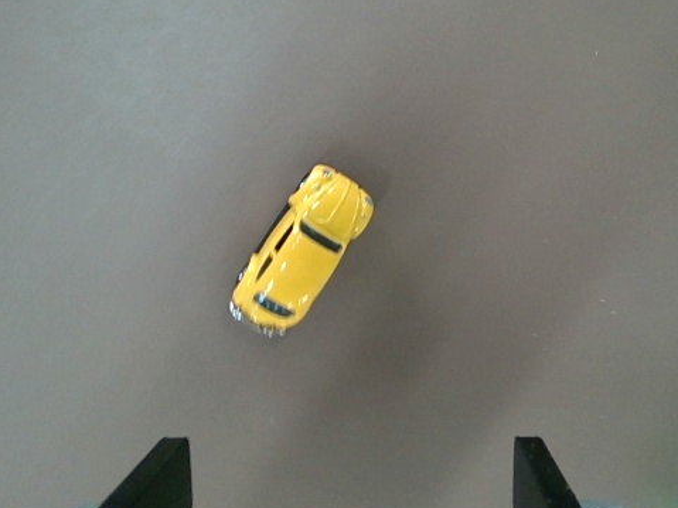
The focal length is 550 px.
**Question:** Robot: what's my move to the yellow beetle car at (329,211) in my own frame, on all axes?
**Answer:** Left: 2.5 centimetres; up: 6.4 centimetres; forward: 17.0 centimetres.

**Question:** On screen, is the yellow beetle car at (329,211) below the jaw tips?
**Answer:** No.

